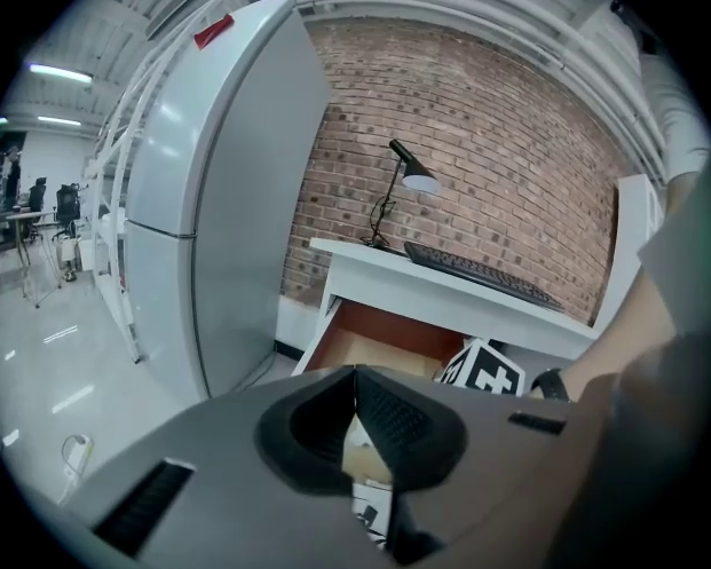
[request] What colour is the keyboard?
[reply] Black.
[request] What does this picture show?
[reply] A gripper is held in front of a white desk with an open drawer, with a lamp and a keyboard on top, next to a tall fridge and a brick wall.
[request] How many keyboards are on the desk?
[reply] There is one keyboard on the desk.
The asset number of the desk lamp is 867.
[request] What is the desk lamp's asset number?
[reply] The desk lamp's asset number is 867.
[request] Give me the depth of the tall grey cabinet seen at (213, 220).
[reply] About 36.0cm
